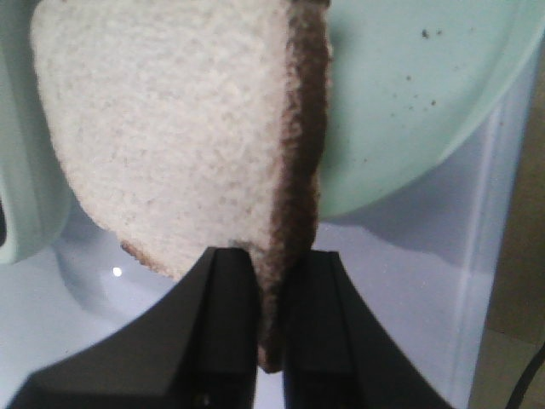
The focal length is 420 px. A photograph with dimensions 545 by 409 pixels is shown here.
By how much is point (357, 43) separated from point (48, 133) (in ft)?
0.50

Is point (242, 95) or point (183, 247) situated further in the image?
point (183, 247)

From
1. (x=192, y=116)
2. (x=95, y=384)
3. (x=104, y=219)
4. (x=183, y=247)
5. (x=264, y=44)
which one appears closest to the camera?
(x=95, y=384)

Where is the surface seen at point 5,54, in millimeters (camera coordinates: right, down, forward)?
(-114, -56, 180)

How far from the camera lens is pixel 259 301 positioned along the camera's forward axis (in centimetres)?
10.4

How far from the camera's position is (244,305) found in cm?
9.0

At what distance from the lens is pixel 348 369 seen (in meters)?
0.07

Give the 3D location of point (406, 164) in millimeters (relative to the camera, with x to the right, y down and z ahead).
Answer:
(45, -8, 143)

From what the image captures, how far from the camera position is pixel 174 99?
11.9 centimetres

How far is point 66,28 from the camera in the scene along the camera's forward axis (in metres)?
0.13

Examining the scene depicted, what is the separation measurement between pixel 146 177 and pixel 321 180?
0.208 feet

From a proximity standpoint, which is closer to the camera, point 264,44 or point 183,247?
point 264,44

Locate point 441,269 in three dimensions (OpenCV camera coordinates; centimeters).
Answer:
(6.1, 3.0, 15.3)

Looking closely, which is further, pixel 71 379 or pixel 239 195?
pixel 239 195

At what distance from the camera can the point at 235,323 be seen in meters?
0.08

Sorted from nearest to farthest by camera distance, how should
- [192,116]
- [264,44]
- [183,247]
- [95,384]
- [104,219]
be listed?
[95,384]
[264,44]
[192,116]
[183,247]
[104,219]

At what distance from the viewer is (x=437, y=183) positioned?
0.14 m

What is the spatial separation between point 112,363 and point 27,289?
0.31 meters

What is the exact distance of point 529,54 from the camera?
0.383 feet

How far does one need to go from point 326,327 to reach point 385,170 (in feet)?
0.26

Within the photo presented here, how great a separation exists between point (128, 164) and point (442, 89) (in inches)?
4.09

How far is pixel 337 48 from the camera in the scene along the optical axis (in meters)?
0.14

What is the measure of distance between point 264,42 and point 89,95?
7.5 centimetres
